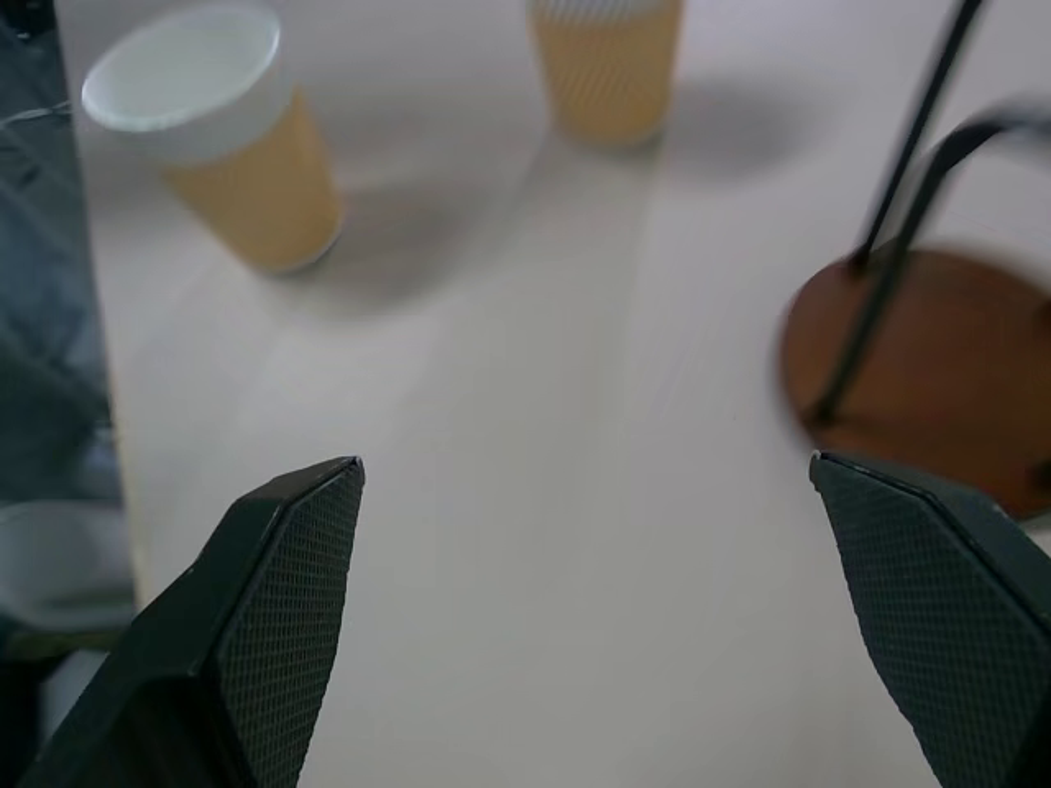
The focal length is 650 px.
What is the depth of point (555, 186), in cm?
29.6
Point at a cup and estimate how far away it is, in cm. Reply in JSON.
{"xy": [194, 130], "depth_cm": 22.2}
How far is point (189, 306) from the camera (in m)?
0.29
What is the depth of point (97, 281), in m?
0.30
